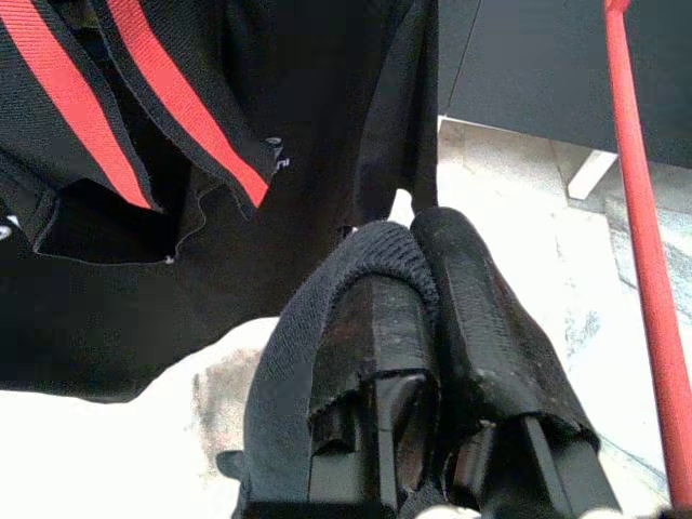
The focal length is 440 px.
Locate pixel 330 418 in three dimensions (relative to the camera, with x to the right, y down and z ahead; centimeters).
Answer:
(-0.2, 2.1, 5.7)

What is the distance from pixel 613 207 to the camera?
1.094 m

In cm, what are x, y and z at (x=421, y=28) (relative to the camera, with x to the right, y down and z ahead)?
(4.1, -12.6, 24.5)

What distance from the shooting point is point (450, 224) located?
83 millimetres

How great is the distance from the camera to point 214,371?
30.31 inches

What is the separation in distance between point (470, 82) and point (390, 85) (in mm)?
629

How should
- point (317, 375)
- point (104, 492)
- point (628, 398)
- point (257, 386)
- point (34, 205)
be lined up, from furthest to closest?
point (628, 398), point (104, 492), point (34, 205), point (257, 386), point (317, 375)

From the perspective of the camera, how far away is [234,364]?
77.9 centimetres

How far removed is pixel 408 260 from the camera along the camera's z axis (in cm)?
7.0

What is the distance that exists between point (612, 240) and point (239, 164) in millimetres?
1077

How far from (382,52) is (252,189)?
116 mm

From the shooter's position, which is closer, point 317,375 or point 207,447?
point 317,375

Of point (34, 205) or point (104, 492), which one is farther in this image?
point (104, 492)

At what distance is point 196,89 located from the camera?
0.153 metres

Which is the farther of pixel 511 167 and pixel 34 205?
pixel 511 167

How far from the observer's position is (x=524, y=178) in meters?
1.128

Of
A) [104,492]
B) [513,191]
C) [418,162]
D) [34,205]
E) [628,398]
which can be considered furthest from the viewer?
[513,191]

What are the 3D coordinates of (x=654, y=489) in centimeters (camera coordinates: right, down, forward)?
(50.3, 38.5, 72.7)

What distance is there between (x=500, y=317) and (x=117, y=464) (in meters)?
0.783

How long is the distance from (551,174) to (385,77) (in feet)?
3.395

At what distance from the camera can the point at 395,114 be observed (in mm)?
272

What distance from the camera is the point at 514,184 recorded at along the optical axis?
1.114m

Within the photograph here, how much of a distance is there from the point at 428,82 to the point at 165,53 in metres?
0.175
